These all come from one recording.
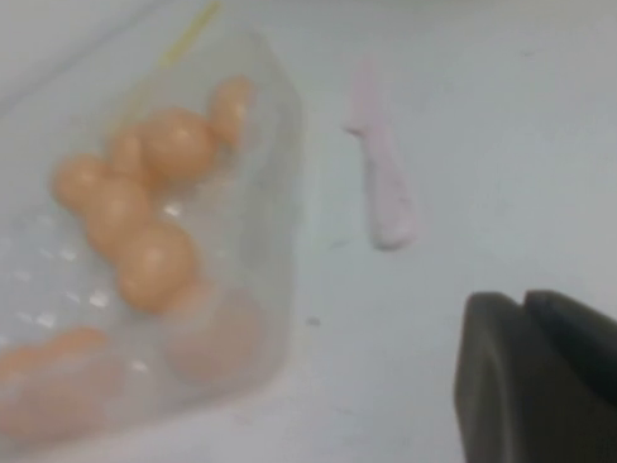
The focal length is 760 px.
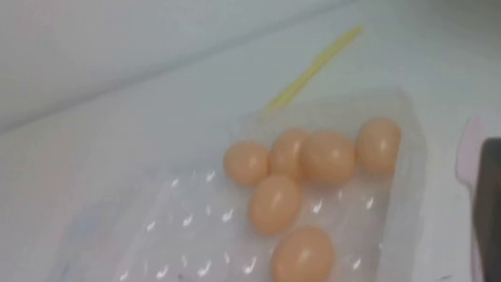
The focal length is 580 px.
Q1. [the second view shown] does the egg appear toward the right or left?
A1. right

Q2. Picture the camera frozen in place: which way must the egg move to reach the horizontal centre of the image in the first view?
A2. right

